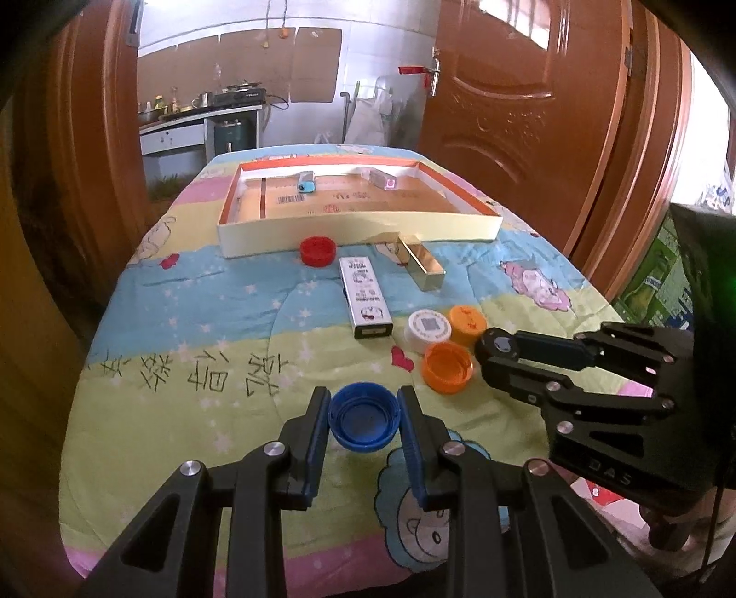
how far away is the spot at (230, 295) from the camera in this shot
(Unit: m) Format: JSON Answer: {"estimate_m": 0.191}
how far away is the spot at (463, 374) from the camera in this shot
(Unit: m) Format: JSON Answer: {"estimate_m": 0.159}
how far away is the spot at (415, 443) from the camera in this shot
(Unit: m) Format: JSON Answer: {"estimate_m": 0.084}
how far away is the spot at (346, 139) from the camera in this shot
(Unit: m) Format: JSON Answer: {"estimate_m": 1.480}
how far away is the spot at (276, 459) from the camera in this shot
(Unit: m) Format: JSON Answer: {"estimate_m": 0.074}
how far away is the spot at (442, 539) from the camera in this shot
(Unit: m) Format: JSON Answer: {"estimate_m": 0.097}
